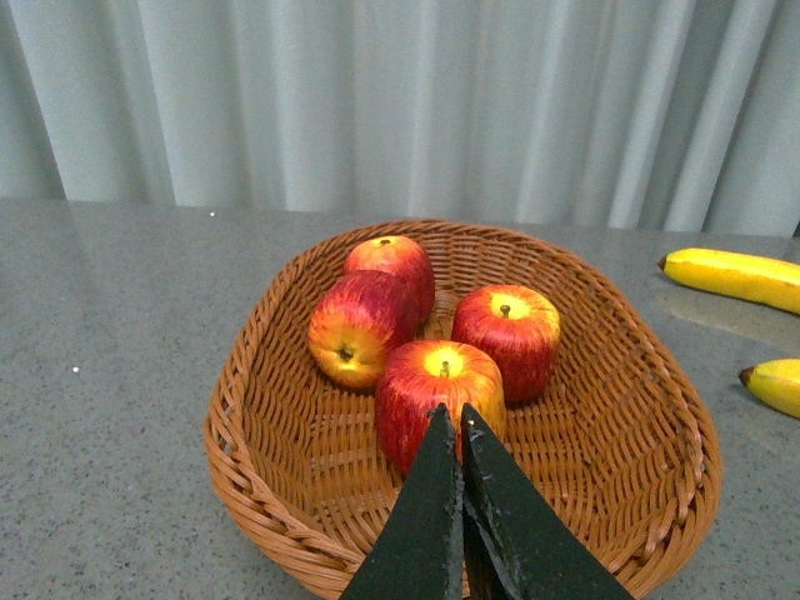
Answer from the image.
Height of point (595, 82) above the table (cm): 16.6
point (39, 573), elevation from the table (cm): 0.0
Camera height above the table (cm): 22.1
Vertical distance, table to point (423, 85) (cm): 15.8
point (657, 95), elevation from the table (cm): 15.9
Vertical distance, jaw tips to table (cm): 15.2
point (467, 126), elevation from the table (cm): 11.0
